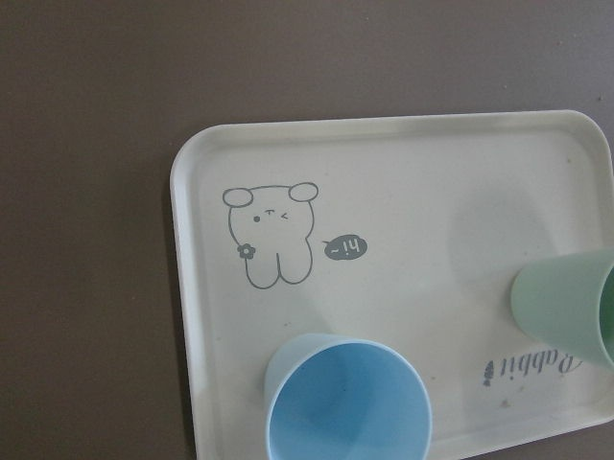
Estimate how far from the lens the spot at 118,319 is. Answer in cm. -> about 25.5 centimeters
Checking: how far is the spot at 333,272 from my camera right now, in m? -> about 0.284 meters
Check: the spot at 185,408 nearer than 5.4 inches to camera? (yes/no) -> no
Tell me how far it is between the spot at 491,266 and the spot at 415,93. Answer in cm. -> about 13.1 centimeters
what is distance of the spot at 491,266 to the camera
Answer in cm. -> about 31.0 centimeters
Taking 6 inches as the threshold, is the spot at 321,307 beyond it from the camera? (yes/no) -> yes
